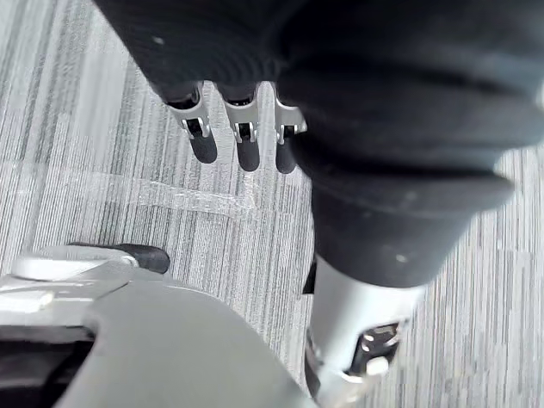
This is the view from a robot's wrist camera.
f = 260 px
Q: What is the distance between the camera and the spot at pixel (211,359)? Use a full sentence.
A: The spot at pixel (211,359) lies at roughly 101 millimetres from the camera.
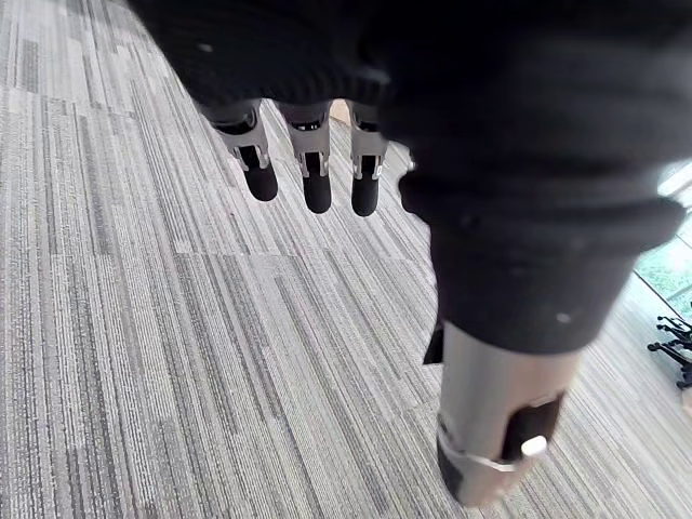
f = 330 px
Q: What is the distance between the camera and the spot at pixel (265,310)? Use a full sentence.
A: The spot at pixel (265,310) lies at roughly 724 millimetres from the camera.
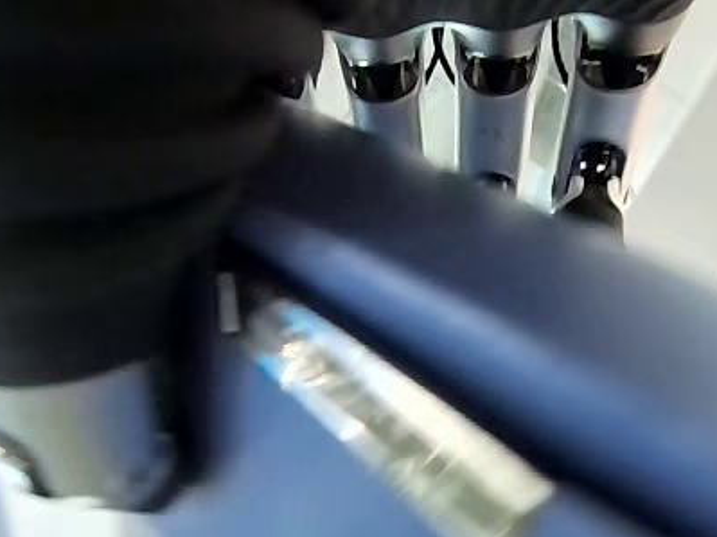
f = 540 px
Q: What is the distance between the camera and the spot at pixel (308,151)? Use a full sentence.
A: The spot at pixel (308,151) lies at roughly 76 millimetres from the camera.
